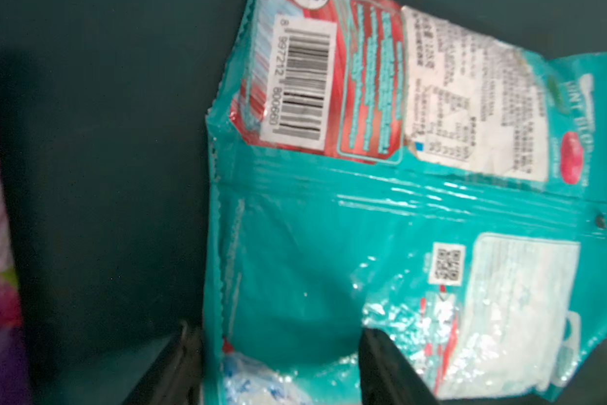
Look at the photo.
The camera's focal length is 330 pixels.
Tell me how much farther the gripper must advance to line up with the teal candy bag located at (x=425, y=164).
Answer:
Roughly 2.1 centimetres
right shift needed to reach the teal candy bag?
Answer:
Yes
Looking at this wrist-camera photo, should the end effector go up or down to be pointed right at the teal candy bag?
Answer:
Up
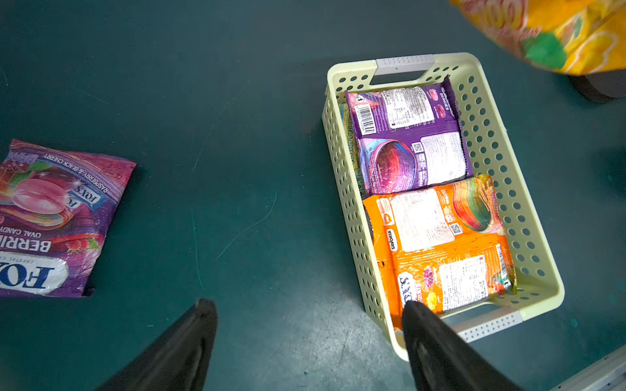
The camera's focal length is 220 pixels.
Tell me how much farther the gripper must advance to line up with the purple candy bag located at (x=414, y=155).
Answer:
Roughly 18.5 centimetres
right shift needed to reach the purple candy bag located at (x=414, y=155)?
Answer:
Yes
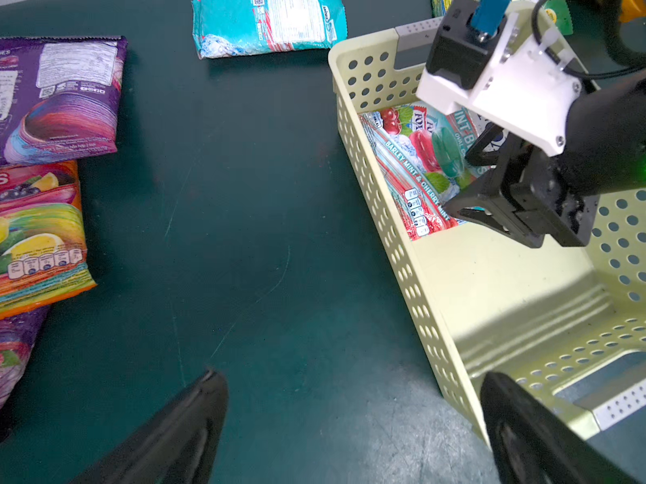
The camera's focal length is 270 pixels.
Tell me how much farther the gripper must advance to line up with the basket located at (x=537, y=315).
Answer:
Roughly 12.9 centimetres
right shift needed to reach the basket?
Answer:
Yes
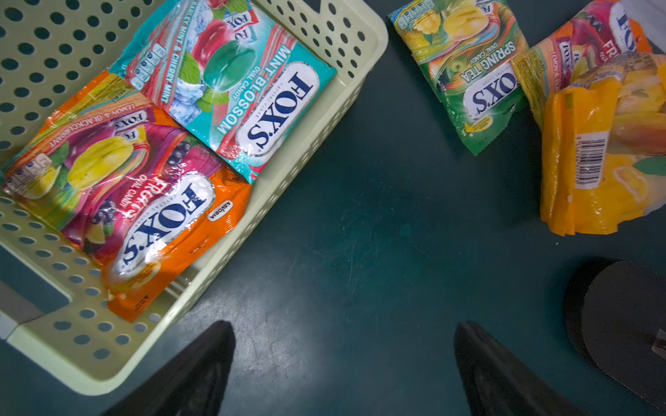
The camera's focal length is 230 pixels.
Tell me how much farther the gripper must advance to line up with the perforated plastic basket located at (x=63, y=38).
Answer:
Roughly 14.6 centimetres
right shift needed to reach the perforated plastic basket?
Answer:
No
